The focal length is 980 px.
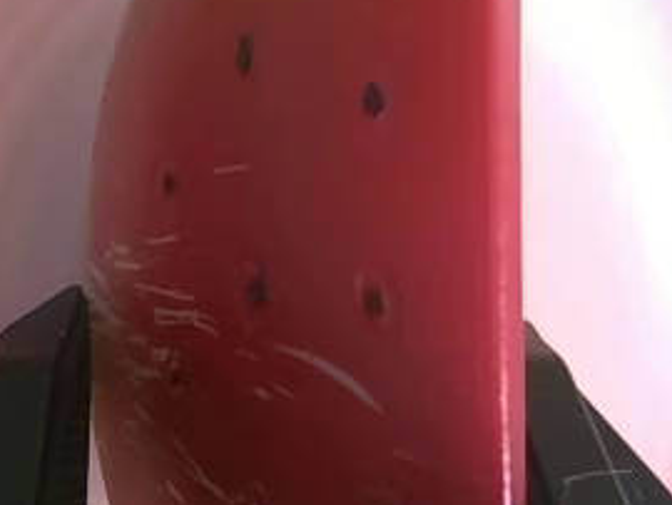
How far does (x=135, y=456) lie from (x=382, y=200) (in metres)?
0.050

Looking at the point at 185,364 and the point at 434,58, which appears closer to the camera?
the point at 434,58

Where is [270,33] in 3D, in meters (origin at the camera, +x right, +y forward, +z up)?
(-0.006, 0.090, 0.020)

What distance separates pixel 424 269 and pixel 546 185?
0.391 feet

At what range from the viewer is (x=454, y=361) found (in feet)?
0.263

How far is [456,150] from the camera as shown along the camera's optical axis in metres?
0.079

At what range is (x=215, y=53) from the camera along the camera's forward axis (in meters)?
0.095

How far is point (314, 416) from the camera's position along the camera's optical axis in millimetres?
92

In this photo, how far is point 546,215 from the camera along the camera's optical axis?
0.639 ft

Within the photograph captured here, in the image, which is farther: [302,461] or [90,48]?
[90,48]

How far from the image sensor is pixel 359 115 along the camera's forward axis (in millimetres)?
84

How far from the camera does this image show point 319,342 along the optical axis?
0.090m

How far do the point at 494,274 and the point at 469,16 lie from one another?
2.0 cm

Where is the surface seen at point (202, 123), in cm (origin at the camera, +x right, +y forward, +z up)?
(-1.3, 9.7, 1.3)

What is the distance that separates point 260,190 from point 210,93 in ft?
0.037

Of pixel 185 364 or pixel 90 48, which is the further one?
pixel 90 48

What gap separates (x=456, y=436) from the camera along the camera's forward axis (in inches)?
3.17

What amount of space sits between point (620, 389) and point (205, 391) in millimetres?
123

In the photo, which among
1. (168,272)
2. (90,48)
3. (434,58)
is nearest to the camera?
(434,58)

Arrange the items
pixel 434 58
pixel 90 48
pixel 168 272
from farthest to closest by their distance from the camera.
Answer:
pixel 90 48 → pixel 168 272 → pixel 434 58

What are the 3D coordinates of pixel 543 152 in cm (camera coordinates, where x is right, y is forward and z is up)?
(3.9, 19.5, 1.9)

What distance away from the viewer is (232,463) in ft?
0.334

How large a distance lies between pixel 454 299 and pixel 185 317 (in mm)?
34
